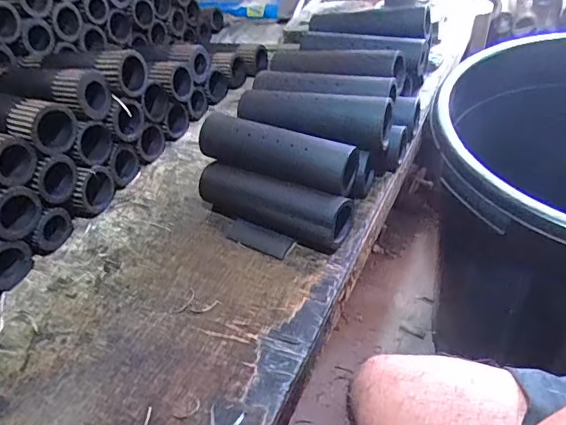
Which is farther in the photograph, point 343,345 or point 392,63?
point 343,345

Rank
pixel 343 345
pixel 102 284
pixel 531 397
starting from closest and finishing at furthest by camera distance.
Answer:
pixel 531 397, pixel 102 284, pixel 343 345

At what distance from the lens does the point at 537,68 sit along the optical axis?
2.567ft

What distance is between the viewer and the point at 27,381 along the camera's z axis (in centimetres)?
44.2

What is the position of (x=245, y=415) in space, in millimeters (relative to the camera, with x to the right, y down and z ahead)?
(-30, 165, 393)

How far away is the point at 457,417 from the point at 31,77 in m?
0.595

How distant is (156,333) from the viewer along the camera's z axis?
1.518 feet

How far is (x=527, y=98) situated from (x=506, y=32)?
202 mm

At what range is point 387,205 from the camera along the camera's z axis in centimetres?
58.4

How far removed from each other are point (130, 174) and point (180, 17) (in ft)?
1.376

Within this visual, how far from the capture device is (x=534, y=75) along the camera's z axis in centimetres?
78.9

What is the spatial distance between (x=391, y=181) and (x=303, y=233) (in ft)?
0.491

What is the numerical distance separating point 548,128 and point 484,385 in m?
0.621

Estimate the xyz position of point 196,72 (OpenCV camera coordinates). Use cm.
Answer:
(-12.9, -21.1, 72.7)

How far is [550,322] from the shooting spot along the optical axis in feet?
2.056

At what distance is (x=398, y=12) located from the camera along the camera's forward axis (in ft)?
2.332

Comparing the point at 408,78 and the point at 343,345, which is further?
the point at 343,345

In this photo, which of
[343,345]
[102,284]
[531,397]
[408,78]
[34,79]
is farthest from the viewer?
[343,345]

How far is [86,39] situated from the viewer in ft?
2.462

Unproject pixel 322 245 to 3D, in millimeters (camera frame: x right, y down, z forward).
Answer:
(42, 34, 506)

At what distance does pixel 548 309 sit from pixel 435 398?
31.2 cm

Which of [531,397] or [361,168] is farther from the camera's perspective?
[361,168]

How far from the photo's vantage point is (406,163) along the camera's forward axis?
2.039 feet
